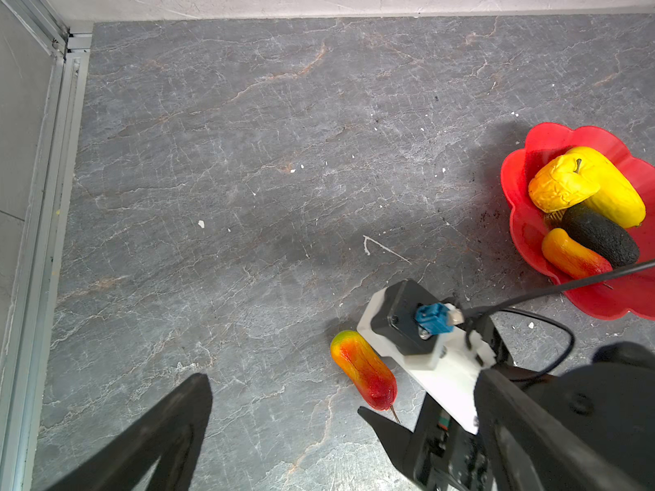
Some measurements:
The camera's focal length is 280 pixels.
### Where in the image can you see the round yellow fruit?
560,187

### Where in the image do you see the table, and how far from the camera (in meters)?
249,170, 0.373 meters

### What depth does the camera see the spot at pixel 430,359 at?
Approximately 0.180 meters.

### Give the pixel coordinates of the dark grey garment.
Dark grey garment not found.

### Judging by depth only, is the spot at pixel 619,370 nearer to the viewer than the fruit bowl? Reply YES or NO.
YES.

